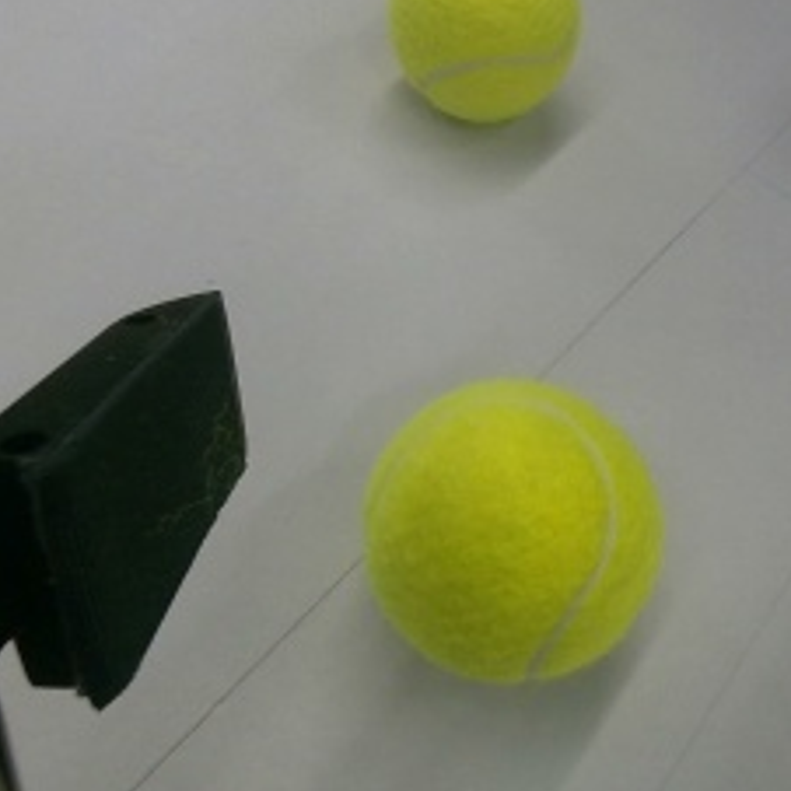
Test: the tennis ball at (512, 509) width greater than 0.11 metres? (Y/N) N.
